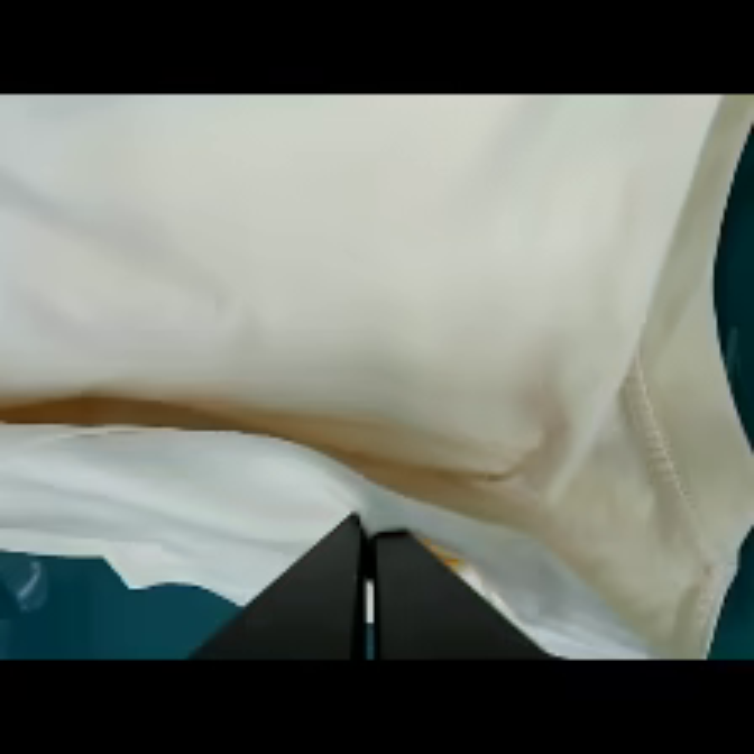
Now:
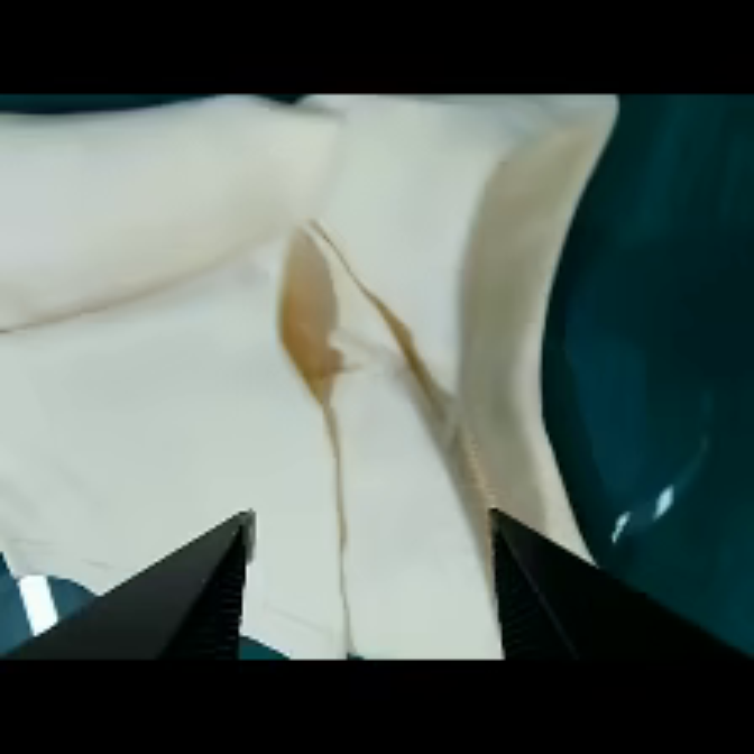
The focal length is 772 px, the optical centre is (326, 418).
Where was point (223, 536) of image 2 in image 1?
on the gripper
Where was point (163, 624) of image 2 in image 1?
on the gripper
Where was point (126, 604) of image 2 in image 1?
on the gripper
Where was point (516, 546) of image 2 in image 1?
on the gripper
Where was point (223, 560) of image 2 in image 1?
on the gripper
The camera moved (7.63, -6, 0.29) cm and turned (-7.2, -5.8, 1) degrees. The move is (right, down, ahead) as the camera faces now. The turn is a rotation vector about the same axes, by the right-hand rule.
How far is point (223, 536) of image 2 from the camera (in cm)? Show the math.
In image 1: it moves with the camera, so can't triangulate
Depth ≈ 15.2 cm
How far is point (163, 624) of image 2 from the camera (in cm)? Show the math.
In image 1: it moves with the camera, so can't triangulate
Depth ≈ 11.7 cm
